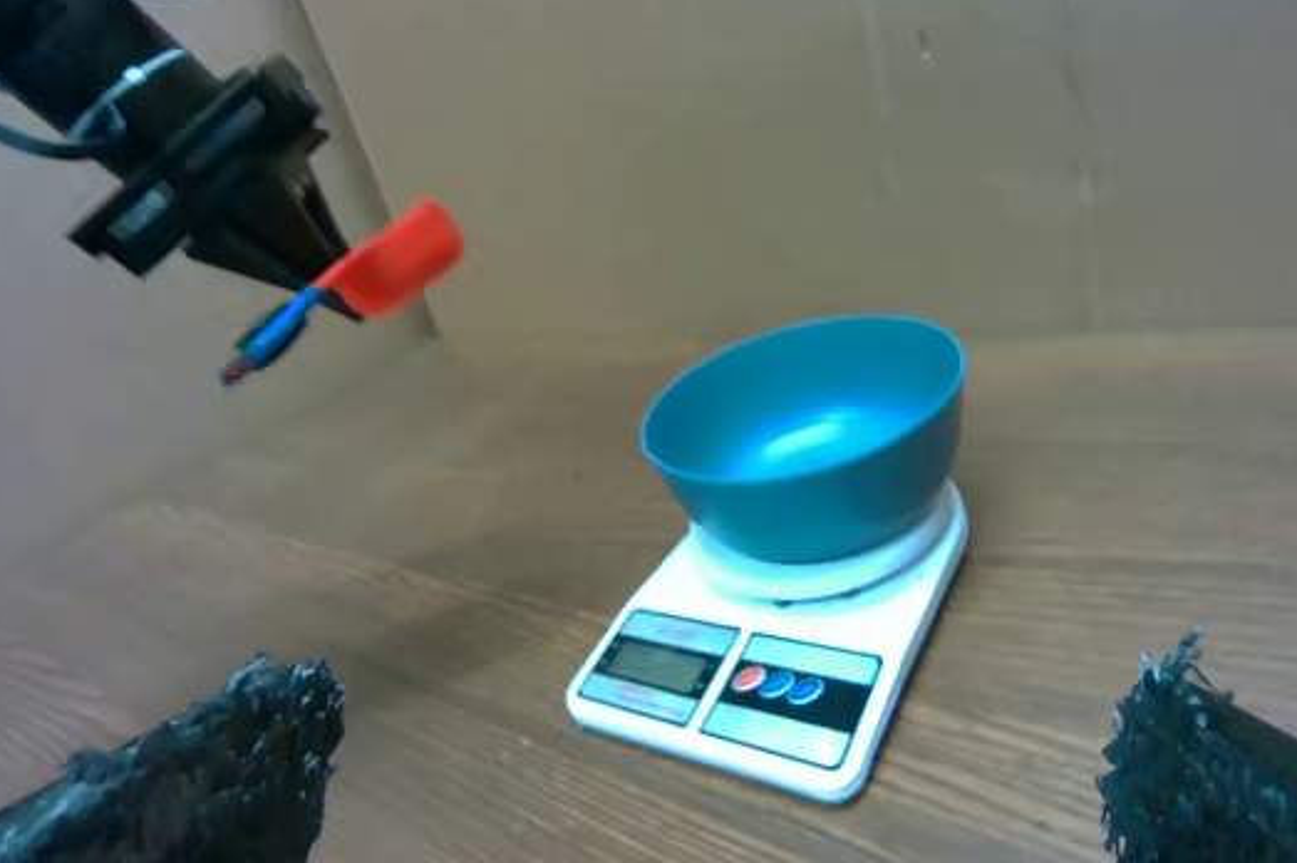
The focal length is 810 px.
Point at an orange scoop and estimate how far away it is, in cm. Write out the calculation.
Pixel: (407, 256)
Endpoints: (346, 299), (452, 222)
Apparent size = sqrt((452 - 346)^2 + (299 - 222)^2) = 131 px
Actual size ≈ 5.7 cm
Distance = focal length * actual size / apparent size = 810 * 5.7 / 131 = 35.2 cm
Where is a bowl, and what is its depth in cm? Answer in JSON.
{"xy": [804, 430], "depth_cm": 48.4}
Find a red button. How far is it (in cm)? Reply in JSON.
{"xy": [750, 675], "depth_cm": 35.9}
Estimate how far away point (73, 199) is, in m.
0.775
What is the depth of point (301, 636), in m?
0.524
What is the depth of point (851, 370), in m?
0.473
